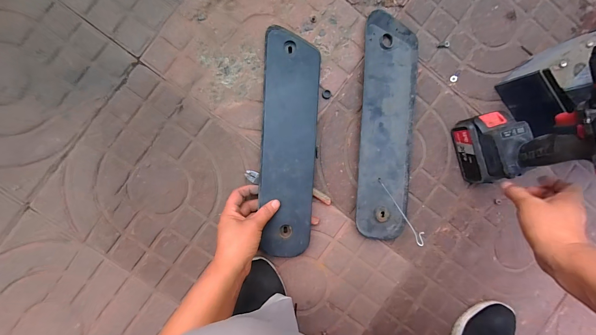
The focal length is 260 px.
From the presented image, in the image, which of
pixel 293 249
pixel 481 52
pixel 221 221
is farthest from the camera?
pixel 481 52

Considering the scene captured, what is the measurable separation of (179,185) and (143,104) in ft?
0.484

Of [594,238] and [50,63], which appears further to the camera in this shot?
[594,238]

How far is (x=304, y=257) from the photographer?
0.464 meters

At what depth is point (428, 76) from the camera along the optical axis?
1.551 feet

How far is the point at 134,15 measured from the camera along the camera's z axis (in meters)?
0.435

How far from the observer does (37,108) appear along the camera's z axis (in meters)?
0.429

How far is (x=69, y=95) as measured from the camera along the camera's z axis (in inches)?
17.00

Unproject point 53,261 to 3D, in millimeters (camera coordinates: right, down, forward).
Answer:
(-400, 153, 426)

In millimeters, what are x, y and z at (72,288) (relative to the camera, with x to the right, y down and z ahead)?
(-374, 200, 433)

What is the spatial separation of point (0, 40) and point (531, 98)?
2.854 feet

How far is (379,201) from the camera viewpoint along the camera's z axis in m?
0.462

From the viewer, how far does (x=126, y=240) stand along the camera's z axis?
436 mm

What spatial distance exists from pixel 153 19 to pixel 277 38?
21.2 cm

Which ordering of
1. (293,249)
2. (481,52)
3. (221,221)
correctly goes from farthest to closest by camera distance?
(481,52), (293,249), (221,221)

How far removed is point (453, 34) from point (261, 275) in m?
0.542

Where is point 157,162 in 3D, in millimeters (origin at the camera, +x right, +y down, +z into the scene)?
(-237, -9, 439)

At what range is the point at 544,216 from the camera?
30.4 cm

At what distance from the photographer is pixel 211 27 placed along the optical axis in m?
0.445

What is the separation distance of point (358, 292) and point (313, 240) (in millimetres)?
131

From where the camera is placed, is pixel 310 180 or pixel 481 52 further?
pixel 481 52

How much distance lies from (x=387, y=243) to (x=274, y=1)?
0.473m

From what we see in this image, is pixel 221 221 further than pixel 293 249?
No
